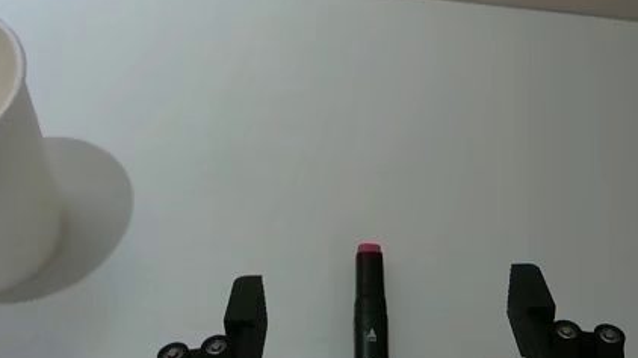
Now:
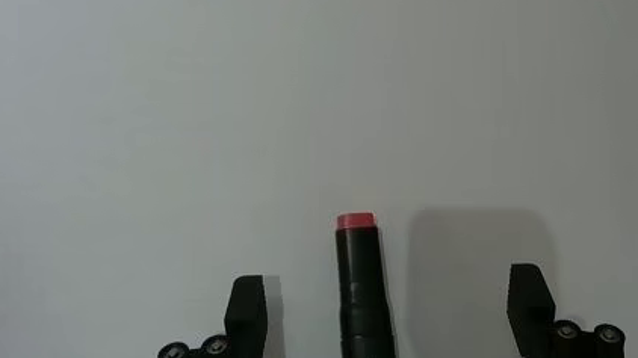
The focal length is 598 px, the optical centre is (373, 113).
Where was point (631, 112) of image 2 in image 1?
[557, 216]
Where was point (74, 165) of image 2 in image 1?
[193, 205]
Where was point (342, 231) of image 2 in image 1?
[360, 255]
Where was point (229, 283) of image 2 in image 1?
[282, 288]
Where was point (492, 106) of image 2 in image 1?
[463, 202]
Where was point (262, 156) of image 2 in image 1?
[311, 214]
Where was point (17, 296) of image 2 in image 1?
[148, 279]
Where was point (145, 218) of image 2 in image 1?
[234, 242]
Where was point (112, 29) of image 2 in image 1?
[225, 127]
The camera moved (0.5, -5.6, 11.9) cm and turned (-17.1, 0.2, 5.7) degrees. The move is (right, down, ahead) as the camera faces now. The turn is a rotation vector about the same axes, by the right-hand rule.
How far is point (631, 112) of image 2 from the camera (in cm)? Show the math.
Same point in image 1: (557, 216)
Lens distortion: small
Corrected for the turn = (557, 216) rotated by (17.1, -0.2, -5.7) degrees = (555, 18)
Disparity in y = 18 - 112 = -94 px
Pixels from centre = 18 - 113 = -95 px
Depth = (focal length * move down - pixels from centre * move ahead) / disparity = (598 * (-5.6) - (-95) * 11.9) / (-94) = (-3348.8 - (-1130.5)) / (-94) = -2218.3 / (-94) = 23.6 cm
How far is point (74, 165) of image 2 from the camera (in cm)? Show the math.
Same point in image 1: (193, 205)
Lens distortion: small
Corrected for the turn = (193, 205) rotated by (17.1, -0.2, -5.7) degrees = (193, 43)
Disparity in y = 43 - 165 = -122 px
Pixels from centre = 43 - 113 = -70 px
Depth = (focal length * move down - pixels from centre * move ahead) / disparity = (598 * (-5.6) - (-70) * 11.9) / (-122) = (-3348.8 - (-833)) / (-122) = -2515.8 / (-122) = 20.6 cm
